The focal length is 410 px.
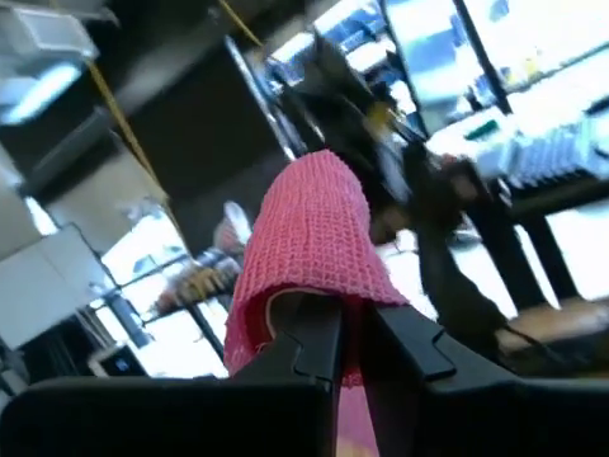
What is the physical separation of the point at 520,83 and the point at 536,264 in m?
2.348

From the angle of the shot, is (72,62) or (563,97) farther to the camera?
(72,62)

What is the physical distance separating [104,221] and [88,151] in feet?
2.365

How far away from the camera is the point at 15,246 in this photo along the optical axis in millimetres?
4070

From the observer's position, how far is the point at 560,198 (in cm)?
80.1

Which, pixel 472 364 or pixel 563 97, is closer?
pixel 472 364

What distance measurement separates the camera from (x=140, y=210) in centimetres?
409.2

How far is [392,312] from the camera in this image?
84 millimetres

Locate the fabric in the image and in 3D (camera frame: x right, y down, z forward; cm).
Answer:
(311, 254), at (0.2, 0.6, 10.0)

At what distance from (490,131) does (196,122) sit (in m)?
2.891

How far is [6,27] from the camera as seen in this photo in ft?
9.684

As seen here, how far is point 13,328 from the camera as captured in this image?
3747 mm

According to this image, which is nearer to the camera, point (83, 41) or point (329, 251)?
point (329, 251)

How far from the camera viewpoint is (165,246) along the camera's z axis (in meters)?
4.096

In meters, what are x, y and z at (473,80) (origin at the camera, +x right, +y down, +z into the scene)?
(1.183, -1.031, 2.849)

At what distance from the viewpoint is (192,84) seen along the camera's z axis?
3518mm

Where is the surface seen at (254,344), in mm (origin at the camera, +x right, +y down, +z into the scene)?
(-13, 30, 107)

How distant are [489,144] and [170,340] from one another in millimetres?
3659
